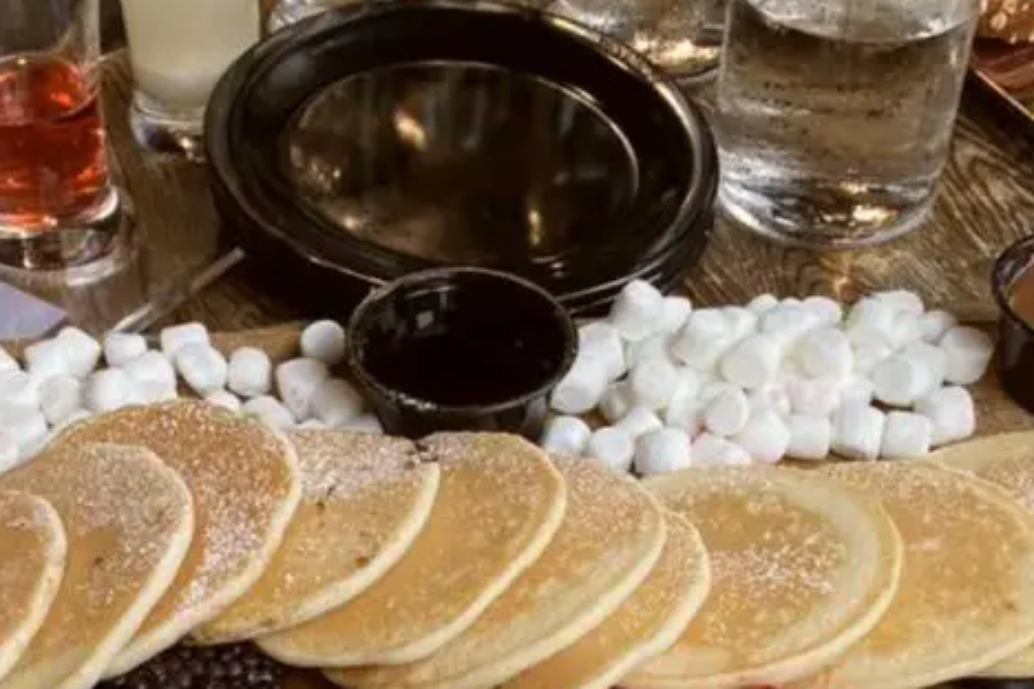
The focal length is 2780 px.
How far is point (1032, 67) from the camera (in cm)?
80.3
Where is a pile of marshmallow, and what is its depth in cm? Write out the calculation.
Position in the image: (765, 383)
Edges: (551, 396), (986, 367)
Apparent size = √((986 − 551)² + (396 − 367)²) = 436 px
Physical size ≈ 10.9 cm
Distance from the camera = focal length × physical size ÷ apparent size = 2780 × 10.9 ÷ 436 = 69.5 cm
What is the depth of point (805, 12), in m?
0.725
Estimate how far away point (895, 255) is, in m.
0.766
